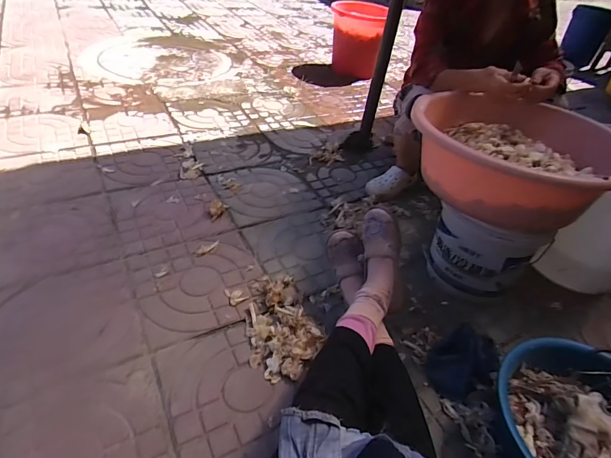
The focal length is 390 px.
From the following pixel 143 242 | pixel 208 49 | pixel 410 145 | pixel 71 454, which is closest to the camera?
pixel 71 454

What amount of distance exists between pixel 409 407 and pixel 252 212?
0.715 meters

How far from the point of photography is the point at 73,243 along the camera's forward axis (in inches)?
40.00

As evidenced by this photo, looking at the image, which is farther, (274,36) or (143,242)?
(274,36)

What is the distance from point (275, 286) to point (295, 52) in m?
1.768

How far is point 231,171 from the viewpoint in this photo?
4.340 ft

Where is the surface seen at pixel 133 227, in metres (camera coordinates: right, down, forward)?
(-0.475, -0.004, 1.095)

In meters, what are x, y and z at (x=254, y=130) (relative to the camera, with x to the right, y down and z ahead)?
(-0.203, -0.393, 1.560)

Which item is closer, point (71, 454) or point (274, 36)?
point (71, 454)

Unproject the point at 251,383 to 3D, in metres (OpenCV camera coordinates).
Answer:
(-0.105, 0.302, 0.770)

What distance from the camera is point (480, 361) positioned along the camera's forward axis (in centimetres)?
72.8

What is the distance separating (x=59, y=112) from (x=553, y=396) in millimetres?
1757

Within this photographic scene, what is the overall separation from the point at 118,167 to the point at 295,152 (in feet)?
1.977

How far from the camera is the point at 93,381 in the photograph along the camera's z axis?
74.4cm

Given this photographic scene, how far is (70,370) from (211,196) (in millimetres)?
606

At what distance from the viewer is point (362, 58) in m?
1.912

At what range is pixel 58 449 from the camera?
0.655 m

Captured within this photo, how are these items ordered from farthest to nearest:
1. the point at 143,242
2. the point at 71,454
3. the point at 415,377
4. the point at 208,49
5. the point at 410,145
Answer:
the point at 208,49 > the point at 410,145 > the point at 143,242 > the point at 415,377 > the point at 71,454

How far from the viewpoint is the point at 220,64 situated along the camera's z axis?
2.044m

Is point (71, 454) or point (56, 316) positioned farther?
point (56, 316)

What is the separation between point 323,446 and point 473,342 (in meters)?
0.408

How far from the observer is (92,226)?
3.523 ft

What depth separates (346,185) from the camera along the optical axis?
1.302 meters
